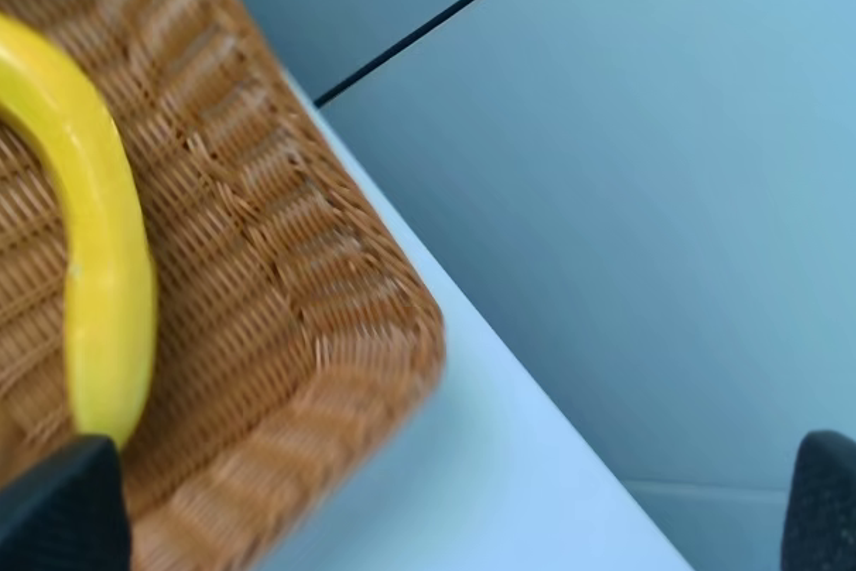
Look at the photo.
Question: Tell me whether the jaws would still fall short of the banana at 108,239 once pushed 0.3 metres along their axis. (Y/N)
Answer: N

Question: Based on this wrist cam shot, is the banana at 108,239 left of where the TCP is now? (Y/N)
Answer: Y

